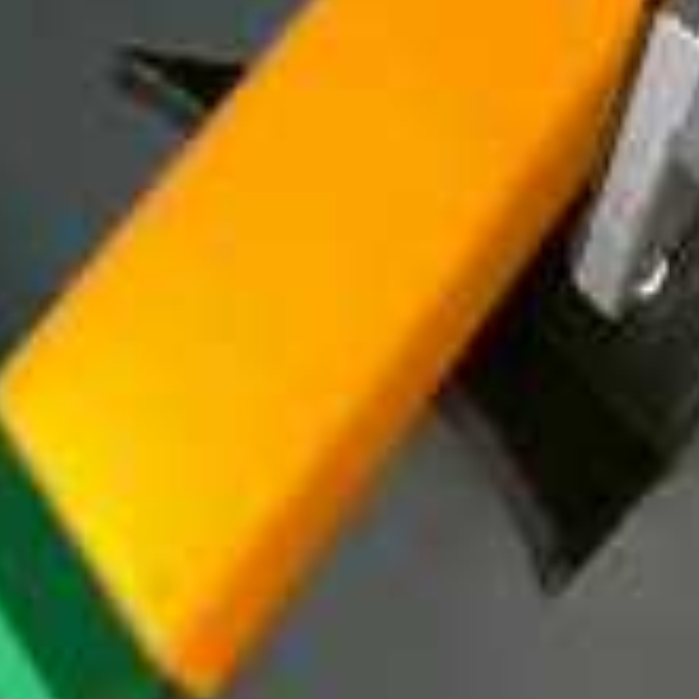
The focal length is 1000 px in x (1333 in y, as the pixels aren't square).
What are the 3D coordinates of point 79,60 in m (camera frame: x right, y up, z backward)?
(-0.088, 0.070, -0.315)

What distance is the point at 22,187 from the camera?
0.333 meters

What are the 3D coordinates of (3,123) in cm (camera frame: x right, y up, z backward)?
(-12.0, 5.8, -33.6)

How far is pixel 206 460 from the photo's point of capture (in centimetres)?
16.0

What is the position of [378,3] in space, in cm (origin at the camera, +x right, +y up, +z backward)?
(0.5, 4.8, -18.1)

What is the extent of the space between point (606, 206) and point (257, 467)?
0.207 ft

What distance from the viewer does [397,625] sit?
0.273m

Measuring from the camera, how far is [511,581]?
255mm

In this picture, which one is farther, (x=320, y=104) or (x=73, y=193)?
(x=73, y=193)

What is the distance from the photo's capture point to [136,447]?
0.162 m

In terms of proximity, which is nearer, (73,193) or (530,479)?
(530,479)

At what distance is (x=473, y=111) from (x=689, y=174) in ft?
0.193

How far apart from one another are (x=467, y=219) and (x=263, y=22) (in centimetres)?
13.0

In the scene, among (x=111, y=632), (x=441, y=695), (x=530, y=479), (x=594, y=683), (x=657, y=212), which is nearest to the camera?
(x=657, y=212)

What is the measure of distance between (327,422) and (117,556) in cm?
3.6

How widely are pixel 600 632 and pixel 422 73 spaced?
120mm

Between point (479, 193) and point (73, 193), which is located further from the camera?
point (73, 193)

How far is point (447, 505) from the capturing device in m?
0.262

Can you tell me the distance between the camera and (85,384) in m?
0.166

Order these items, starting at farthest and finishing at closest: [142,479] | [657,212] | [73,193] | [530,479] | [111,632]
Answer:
1. [73,193]
2. [111,632]
3. [530,479]
4. [142,479]
5. [657,212]

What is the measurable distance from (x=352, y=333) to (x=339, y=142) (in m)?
0.027

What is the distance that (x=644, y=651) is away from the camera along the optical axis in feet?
0.785

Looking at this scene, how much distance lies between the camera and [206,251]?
170 mm
